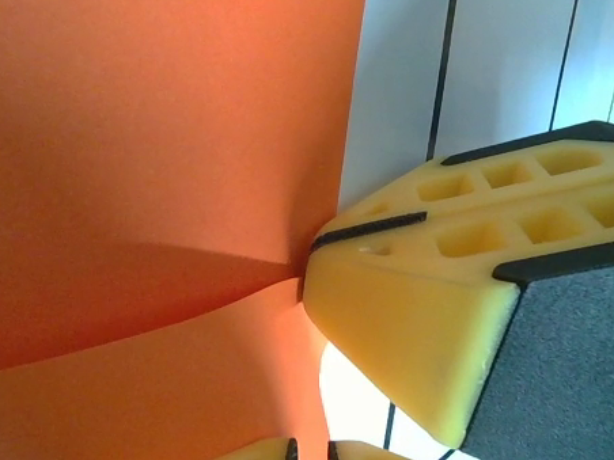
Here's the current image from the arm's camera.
Q1. Could you estimate how far point (223,23) is from the camera?
A1. 84 mm

Q2. need distance point (102,137) to point (6,277)
A2. 22 mm

Q3. Point (530,453) or point (6,277): which one is nearer the camera?
A3. point (6,277)

Q4. What's the distance from my viewpoint to point (102,137)?
A4. 72 mm

Q5. Farther one, point (372,63) or point (87,88)?
A5. point (372,63)

Q6. Measure the straight-line distance from point (372,63) to point (87,88).
A6. 65 mm

Q7. How far into the scene is point (463,428), counting from the camera?
A7. 89 mm

